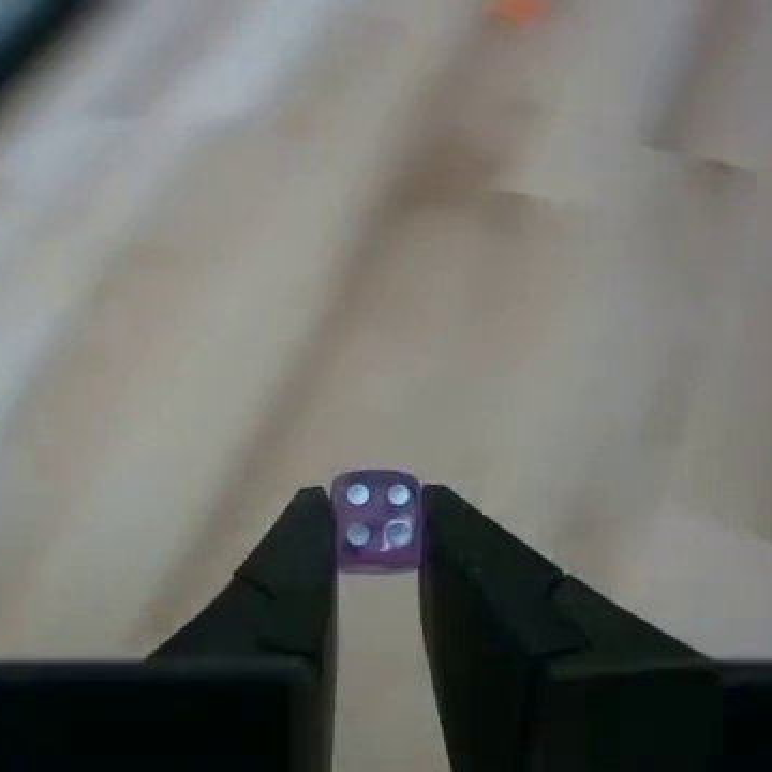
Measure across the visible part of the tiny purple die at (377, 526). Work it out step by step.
Actual span ~ 1.5 cm
Endpoints: (377, 470), (377, 571)
Span in pixels = 571 - 470 = 101 px
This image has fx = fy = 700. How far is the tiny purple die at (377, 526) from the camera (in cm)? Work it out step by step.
Depth = focal length * actual span / span in pixels = 700 * 1.5 / 101 = 10.4 cm
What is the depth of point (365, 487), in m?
0.107
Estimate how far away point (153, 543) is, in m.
0.238
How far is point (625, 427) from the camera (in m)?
0.235
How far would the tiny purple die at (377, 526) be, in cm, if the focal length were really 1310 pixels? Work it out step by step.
Depth = focal length * actual span / span in pixels = 1310 * 1.5 / 101 = 19.5 cm
